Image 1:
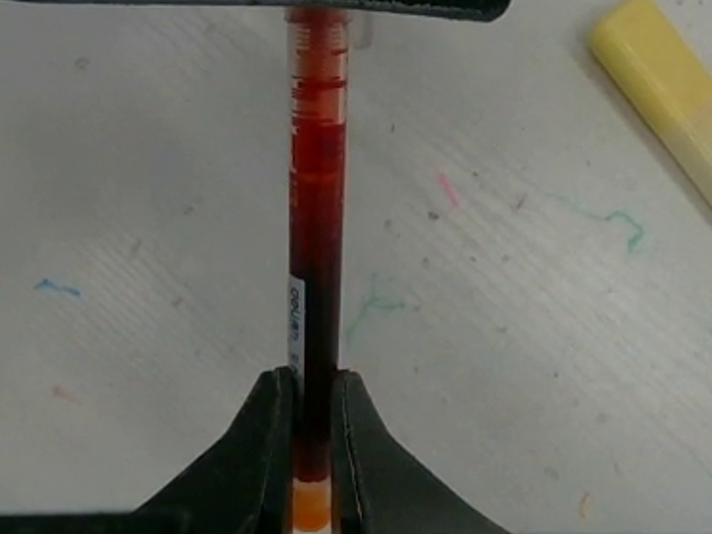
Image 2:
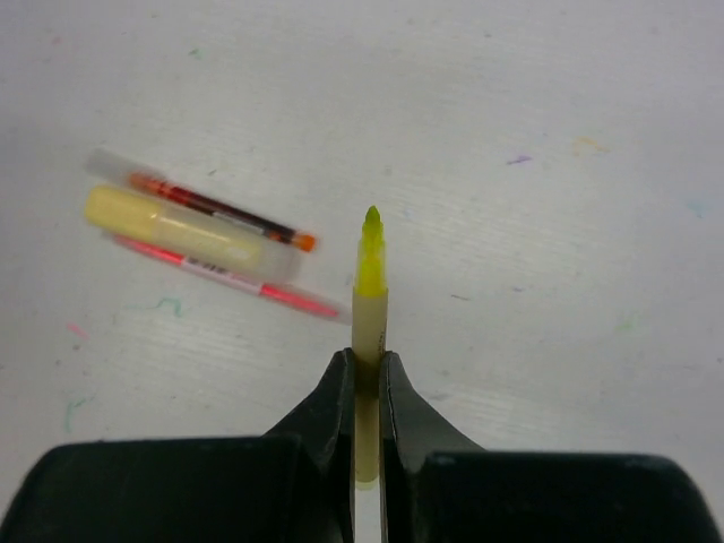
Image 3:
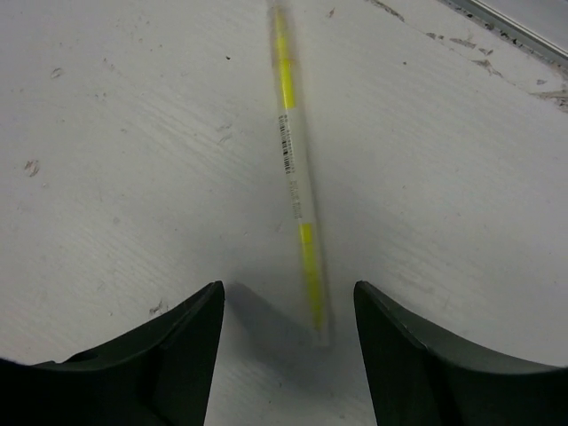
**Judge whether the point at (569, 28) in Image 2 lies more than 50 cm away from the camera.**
nope

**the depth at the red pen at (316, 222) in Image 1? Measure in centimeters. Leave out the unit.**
13.1

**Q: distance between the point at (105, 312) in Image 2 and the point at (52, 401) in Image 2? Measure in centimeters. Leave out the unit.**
6.5

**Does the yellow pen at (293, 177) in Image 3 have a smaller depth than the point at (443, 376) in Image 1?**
yep

